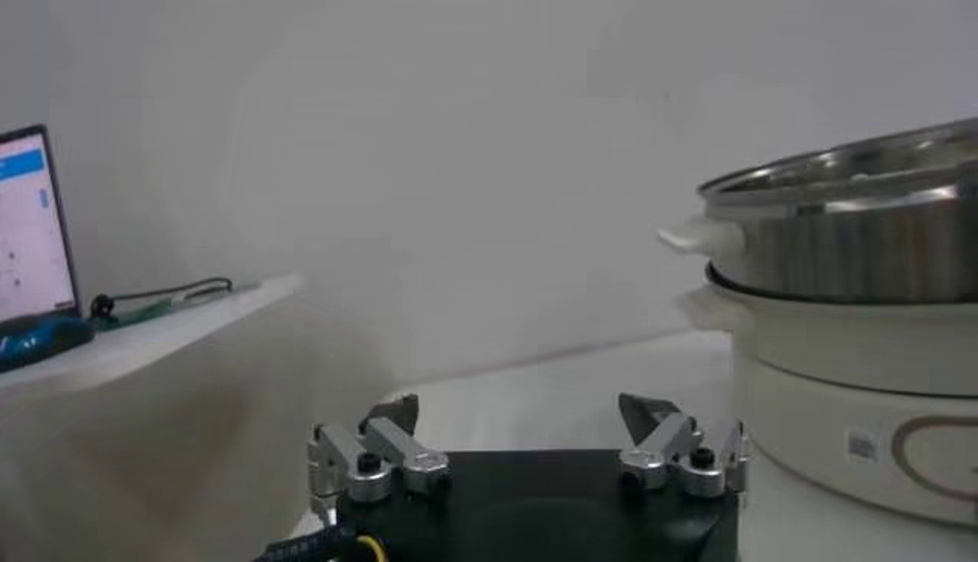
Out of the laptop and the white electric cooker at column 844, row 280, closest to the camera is the white electric cooker.
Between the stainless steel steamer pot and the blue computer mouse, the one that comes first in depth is the stainless steel steamer pot.
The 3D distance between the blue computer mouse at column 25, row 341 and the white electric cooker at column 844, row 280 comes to 24 inches.
